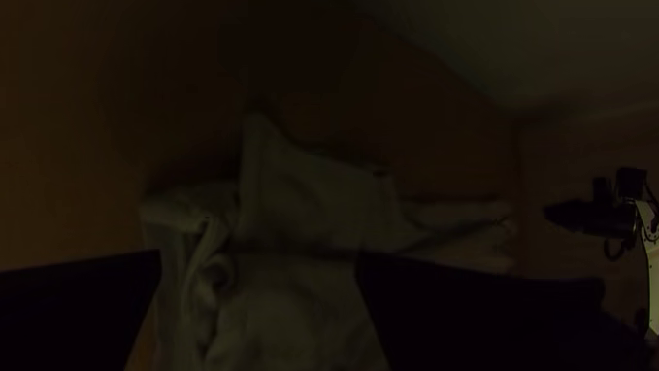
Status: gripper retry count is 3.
Question: distance camera the shirt at (x=299, y=324)
(Unit: cm) Answer in a sentence.
Answer: By my estimate, the shirt at (x=299, y=324) is 22.9 cm from the camera.

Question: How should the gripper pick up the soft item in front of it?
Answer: Pinch a raised fold of the cloth gently between the jaws and lift it slowly so it doesn't snag.

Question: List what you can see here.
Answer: Crumpled pale cloth, brownish surface, dark gripper jaws, black equipment

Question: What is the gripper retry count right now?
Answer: The gripper retry count is 3.

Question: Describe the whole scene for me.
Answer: The picture is very dark. A pale, crumpled piece of fabric lies on a brownish surface, with dark gripper jaws reaching in from the lower left and lower right. Some black equipment shows at the right edge.

